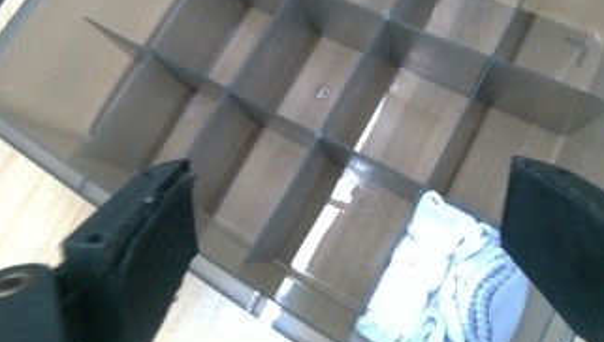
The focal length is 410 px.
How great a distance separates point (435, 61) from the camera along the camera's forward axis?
0.23m

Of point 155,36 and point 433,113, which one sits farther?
point 155,36

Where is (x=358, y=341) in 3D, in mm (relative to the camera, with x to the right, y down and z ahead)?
(23, 70, 170)

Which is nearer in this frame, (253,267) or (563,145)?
(253,267)

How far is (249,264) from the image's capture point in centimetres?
20.5

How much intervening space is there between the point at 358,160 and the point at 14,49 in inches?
8.07

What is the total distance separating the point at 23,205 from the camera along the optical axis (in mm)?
292

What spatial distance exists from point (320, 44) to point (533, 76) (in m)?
0.13

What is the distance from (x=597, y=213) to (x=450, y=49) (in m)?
0.16

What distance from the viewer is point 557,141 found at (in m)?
0.23

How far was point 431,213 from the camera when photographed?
18.8 centimetres

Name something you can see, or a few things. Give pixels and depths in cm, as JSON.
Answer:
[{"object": "white cloth", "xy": [443, 299], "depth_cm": 17.5}]

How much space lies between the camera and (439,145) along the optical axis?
241 millimetres

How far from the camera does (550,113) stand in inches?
8.40

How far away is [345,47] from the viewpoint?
268mm

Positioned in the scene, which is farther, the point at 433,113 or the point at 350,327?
the point at 433,113

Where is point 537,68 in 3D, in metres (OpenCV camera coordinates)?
(0.140, -0.061, 0.238)

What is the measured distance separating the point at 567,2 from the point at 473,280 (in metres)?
0.17
